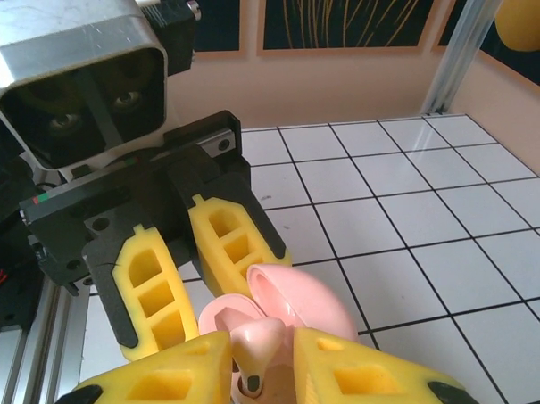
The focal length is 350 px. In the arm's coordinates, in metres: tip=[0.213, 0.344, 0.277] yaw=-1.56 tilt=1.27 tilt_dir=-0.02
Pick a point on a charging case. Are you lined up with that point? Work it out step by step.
Charging case: at (303, 299)
Spot straight below the gripper: (261, 347)
Error right in the image: about 0.012 m
Error up in the image: about 0.013 m
Image right, in the arm's axes = (cos(yaw), sin(yaw)) = (cos(-1.56), sin(-1.56)) = (0.011, -1.000)
Image up, in the arm's axes = (-sin(yaw), cos(yaw)) = (1.000, 0.011)
Move = error right * image right + error up * image up = 0.012 * (0.011, -1.000) + 0.013 * (1.000, 0.011) = (0.013, -0.012) m
Goal = tip + move = (0.213, 0.344) + (0.013, -0.012) = (0.226, 0.332) m
Length of the move = sqrt(0.013^2 + (-0.012)^2) = 0.018 m
Lined up (within 0.02 m)? 0.018 < 0.02, so yes
